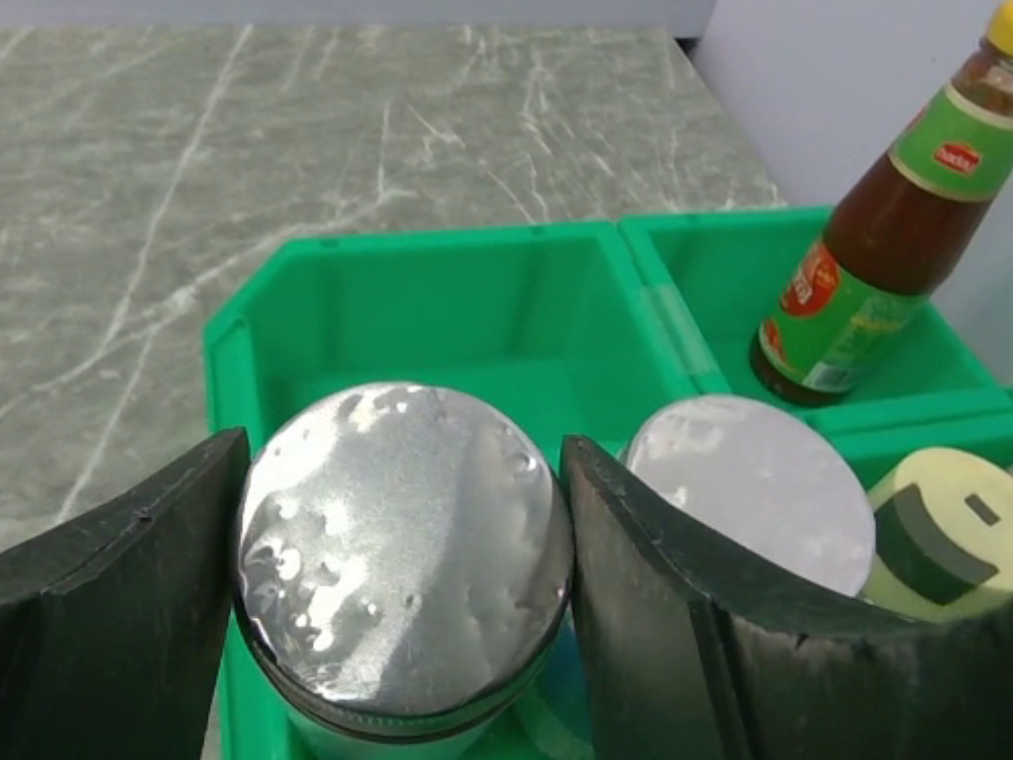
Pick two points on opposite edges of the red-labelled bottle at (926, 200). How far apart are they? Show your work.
Actual size: about 4.7 cm
Endpoints: (876, 160), (972, 238)
Size in pixels = sqrt((972 - 876)^2 + (238 - 160)^2) = 124 px
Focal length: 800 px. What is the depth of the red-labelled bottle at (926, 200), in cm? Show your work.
Depth = focal length * actual size / size in pixels = 800 * 4.7 / 124 = 30.3 cm
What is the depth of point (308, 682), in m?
0.116
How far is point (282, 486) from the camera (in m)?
0.129
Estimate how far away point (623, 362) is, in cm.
32.6
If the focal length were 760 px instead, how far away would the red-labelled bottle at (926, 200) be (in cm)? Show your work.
Depth = focal length * actual size / size in pixels = 760 * 4.7 / 124 = 28.8 cm
